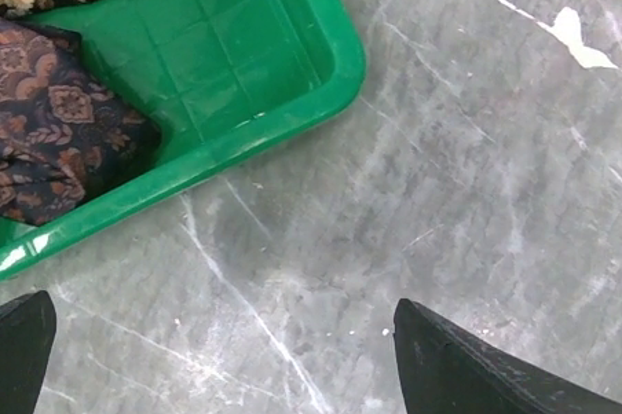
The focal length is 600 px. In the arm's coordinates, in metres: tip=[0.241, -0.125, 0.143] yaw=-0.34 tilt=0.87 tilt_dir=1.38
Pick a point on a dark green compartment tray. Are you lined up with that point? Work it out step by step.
Dark green compartment tray: at (224, 46)
Spot straight below the gripper: (282, 269)
Error right in the picture ~ -0.028 m
Error up in the picture ~ 0.104 m
Picture right, in the arm's axes = (cos(yaw), sin(yaw)) = (cos(-0.34), sin(-0.34)) = (0.943, -0.333)
Picture up, in the arm's axes = (-sin(yaw), cos(yaw)) = (0.333, 0.943)
Move = error right * picture right + error up * picture up = -0.028 * (0.943, -0.333) + 0.104 * (0.333, 0.943) = (0.008, 0.107) m
Goal = tip + move = (0.241, -0.125) + (0.008, 0.107) = (0.249, -0.018) m
Distance to move = sqrt(0.008**2 + 0.107**2) = 0.107 m
Lined up (within 0.02 m)? 0.107 >= 0.02, so no
